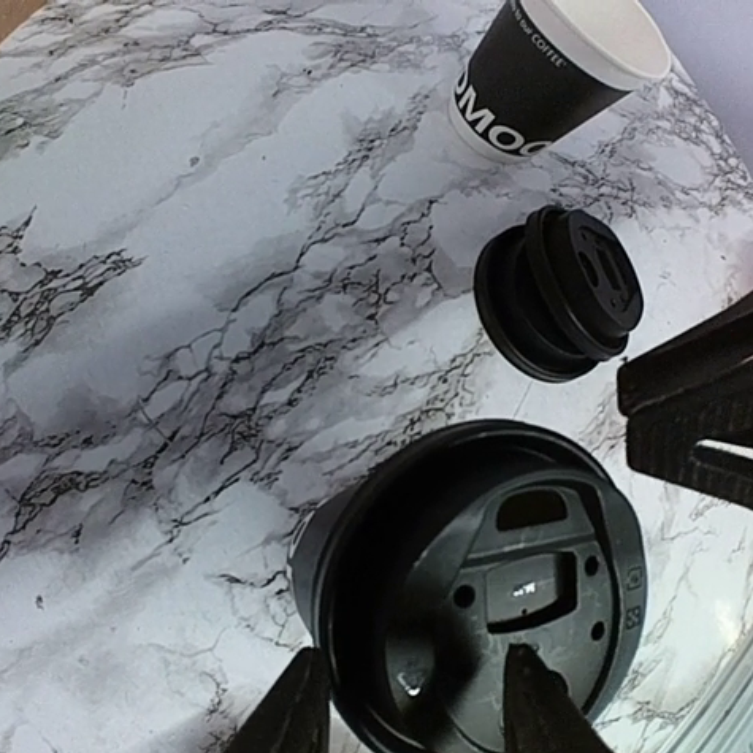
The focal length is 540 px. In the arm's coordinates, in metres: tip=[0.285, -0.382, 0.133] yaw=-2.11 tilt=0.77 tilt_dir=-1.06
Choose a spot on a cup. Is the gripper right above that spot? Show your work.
Cup: pixel (554, 62)
Where the gripper would land: (415, 669)
Error right in the image ≈ 0.091 m
Error up in the image ≈ 0.224 m
Image right, in the arm's axes = (cos(yaw), sin(yaw)) = (cos(-2.11), sin(-2.11)) = (-0.513, -0.858)
Image up, in the arm's axes = (-sin(yaw), cos(yaw)) = (0.858, -0.513)
Move = error right · image right + error up · image up = 0.091 · (-0.513, -0.858) + 0.224 · (0.858, -0.513) = (0.146, -0.193) m
Goal = tip + move = (0.285, -0.382) + (0.146, -0.193) = (0.431, -0.575) m
Length of the move = √(0.146² + (-0.193)²) = 0.242 m
Lined up (within 0.02 m)? 0.242 ≥ 0.02, so no
